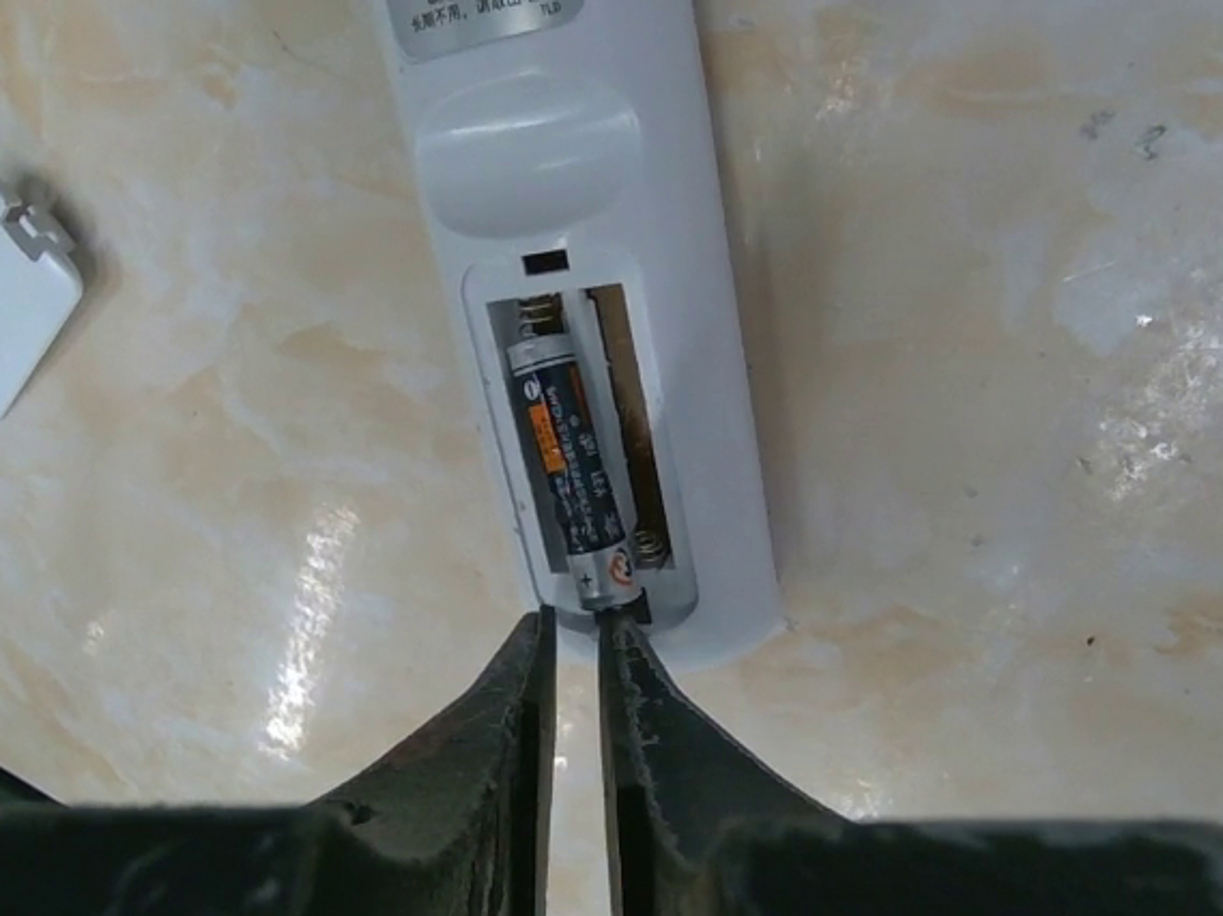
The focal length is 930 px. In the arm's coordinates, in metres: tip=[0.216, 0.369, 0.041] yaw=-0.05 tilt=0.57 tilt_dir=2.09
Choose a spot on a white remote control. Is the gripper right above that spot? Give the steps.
White remote control: pixel (594, 170)
Where the gripper would land: (582, 619)
Error right in the picture ≈ 0.004 m
Error up in the picture ≈ 0.069 m
Picture right, in the arm's axes = (cos(yaw), sin(yaw)) = (cos(-0.05), sin(-0.05)) = (0.999, -0.050)
Picture up, in the arm's axes = (-sin(yaw), cos(yaw)) = (0.050, 0.999)
Move = error right × picture right + error up × picture up = 0.004 × (0.999, -0.050) + 0.069 × (0.050, 0.999) = (0.007, 0.069) m
Goal = tip + move = (0.216, 0.369) + (0.007, 0.069) = (0.223, 0.438) m
Distance to move = √(0.007² + 0.069²) = 0.069 m
Lined up (within 0.02 m)? 0.069 ≥ 0.02, so no
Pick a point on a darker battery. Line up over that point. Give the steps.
Darker battery: pixel (572, 461)
Where the gripper would land: (582, 619)
Error right in the picture ≈ 0.000 m
Error up in the picture ≈ 0.028 m
Picture right, in the arm's axes = (cos(yaw), sin(yaw)) = (cos(-0.05), sin(-0.05)) = (0.999, -0.050)
Picture up, in the arm's axes = (-sin(yaw), cos(yaw)) = (0.050, 0.999)
Move = error right × picture right + error up × picture up = 0.000 × (0.999, -0.050) + 0.028 × (0.050, 0.999) = (0.001, 0.028) m
Goal = tip + move = (0.216, 0.369) + (0.001, 0.028) = (0.217, 0.397) m
Distance to move = √(0.001² + 0.028²) = 0.028 m
Already lined up (within 0.02 m)? 0.028 ≥ 0.02, so no
